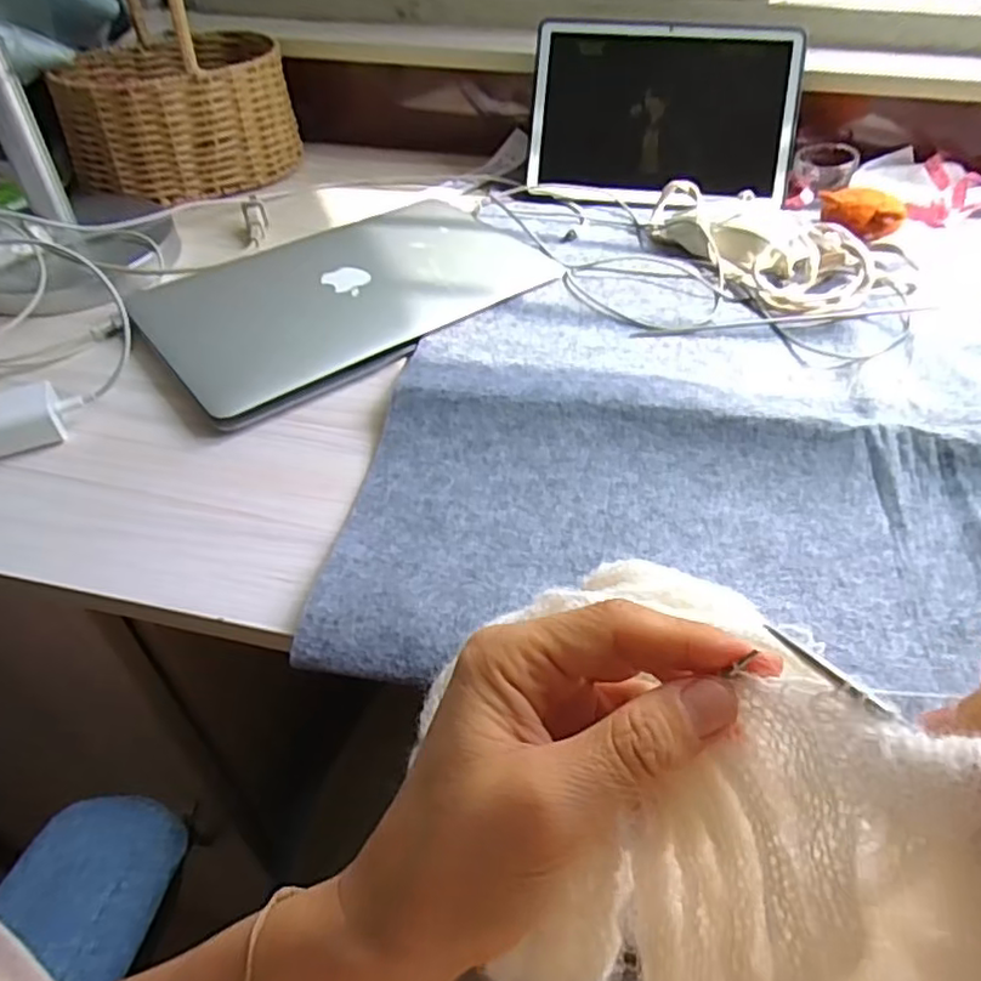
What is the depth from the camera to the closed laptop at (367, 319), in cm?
57.1
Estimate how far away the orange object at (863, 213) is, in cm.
60.5
